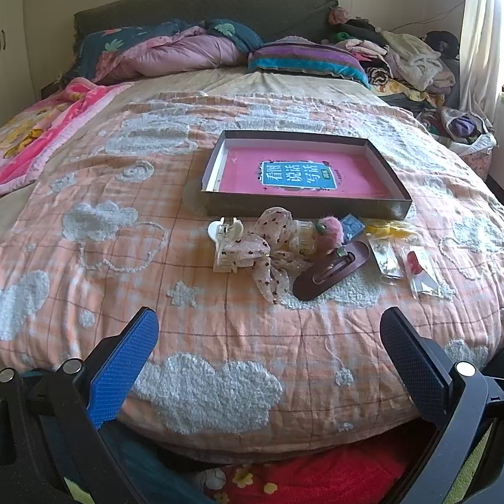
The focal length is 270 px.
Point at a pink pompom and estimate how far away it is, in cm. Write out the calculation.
Position in the image: (329, 229)
Opposite edges: (329, 216), (329, 251)
Apparent size = 251 - 216 = 35 px
True size ≈ 4.0 cm
Distance from the camera = focal length × true size / apparent size = 270 × 4.0 / 35 = 30.9 cm
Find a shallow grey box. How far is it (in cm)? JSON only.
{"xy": [393, 207], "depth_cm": 36.0}
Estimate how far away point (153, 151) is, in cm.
50.2
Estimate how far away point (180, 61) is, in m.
1.120
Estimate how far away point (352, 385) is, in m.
0.237
